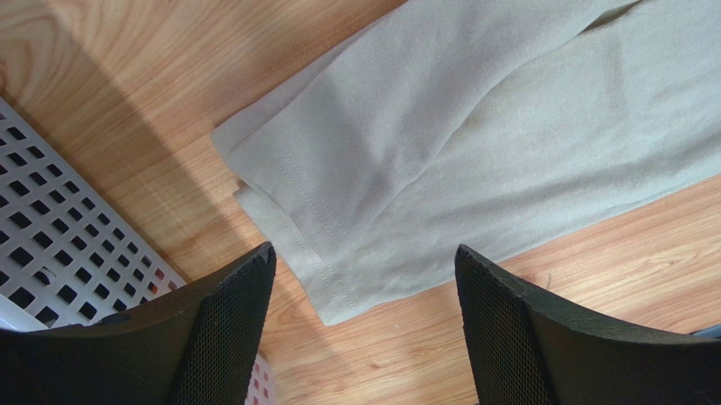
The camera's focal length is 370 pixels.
The gap between the jaw tips and the cloth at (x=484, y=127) is about 102 mm.
